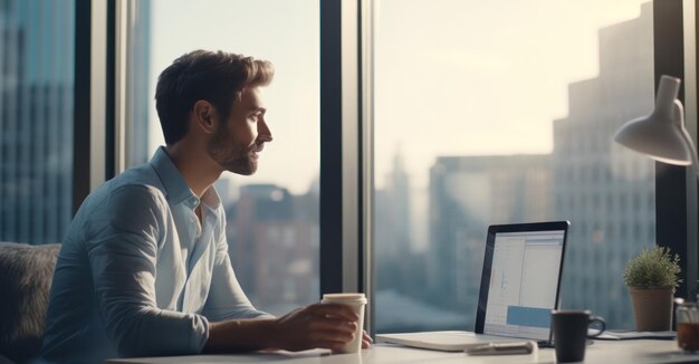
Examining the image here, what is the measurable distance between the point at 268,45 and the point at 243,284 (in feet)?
2.41

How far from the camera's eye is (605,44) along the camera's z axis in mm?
2865

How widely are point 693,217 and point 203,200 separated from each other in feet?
5.44

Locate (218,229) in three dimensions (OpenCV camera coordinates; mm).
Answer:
(-343, 124, 2164)

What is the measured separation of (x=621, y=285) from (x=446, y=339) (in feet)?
3.76

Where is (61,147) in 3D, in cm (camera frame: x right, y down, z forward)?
(-95, -11, 273)

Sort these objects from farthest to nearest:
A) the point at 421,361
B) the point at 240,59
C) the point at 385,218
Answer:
the point at 385,218 → the point at 240,59 → the point at 421,361

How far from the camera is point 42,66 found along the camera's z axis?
282cm

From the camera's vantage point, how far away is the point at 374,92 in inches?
98.7

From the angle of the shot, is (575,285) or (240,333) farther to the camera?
(575,285)

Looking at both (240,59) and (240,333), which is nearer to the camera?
(240,333)

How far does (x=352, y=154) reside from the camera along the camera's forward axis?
2.40 m

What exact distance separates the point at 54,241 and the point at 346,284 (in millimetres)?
988

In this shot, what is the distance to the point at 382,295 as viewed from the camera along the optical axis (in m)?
2.48

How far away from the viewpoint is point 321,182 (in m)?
2.40

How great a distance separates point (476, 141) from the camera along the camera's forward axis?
8.57ft

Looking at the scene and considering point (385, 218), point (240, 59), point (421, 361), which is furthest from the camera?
point (385, 218)

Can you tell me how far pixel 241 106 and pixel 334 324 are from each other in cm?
72

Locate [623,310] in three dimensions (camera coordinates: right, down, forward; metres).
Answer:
(0.90, 0.43, 2.73)

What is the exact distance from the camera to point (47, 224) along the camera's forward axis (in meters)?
2.68

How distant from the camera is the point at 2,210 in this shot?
283cm

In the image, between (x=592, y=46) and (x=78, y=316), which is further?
(x=592, y=46)

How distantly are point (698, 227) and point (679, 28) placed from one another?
0.68m
